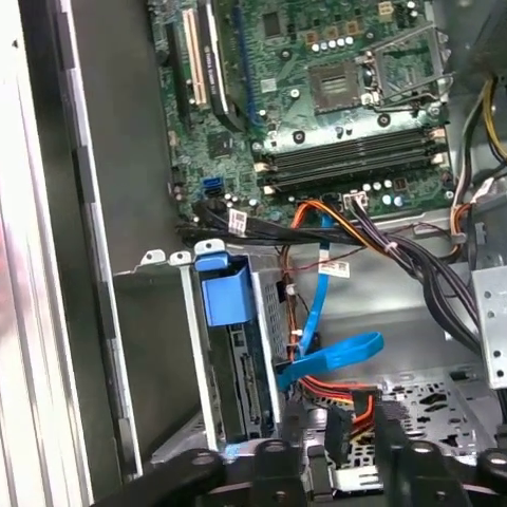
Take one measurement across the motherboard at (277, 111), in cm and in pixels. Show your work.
Actual size ≈ 25.2 cm
Endpoints: (165, 111), (446, 111)
Apparent size = 446 - 165 = 281 px
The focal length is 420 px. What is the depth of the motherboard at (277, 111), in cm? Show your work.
Distance = focal length · actual size / apparent size = 420 · 25.2 / 281 = 37.7 cm
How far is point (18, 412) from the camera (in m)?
0.429
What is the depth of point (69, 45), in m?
0.232
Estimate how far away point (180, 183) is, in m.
0.376
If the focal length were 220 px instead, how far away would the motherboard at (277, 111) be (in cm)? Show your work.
Distance = focal length · actual size / apparent size = 220 · 25.2 / 281 = 19.7 cm
